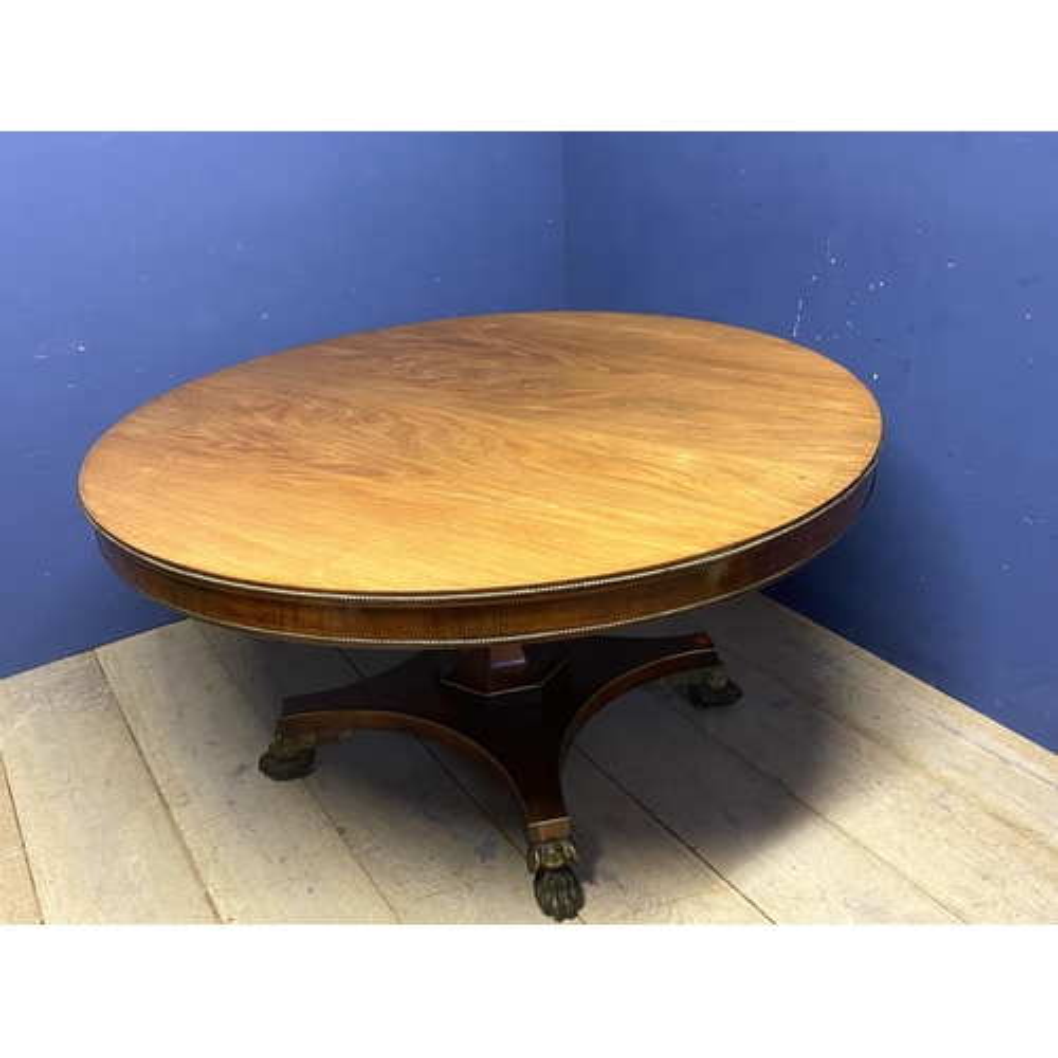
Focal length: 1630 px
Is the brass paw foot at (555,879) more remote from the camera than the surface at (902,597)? no
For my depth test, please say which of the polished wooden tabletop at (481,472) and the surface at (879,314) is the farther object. the surface at (879,314)
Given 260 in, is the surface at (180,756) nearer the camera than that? yes
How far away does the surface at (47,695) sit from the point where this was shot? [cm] 322.0 cm
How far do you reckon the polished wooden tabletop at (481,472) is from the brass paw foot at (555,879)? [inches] 26.2 in
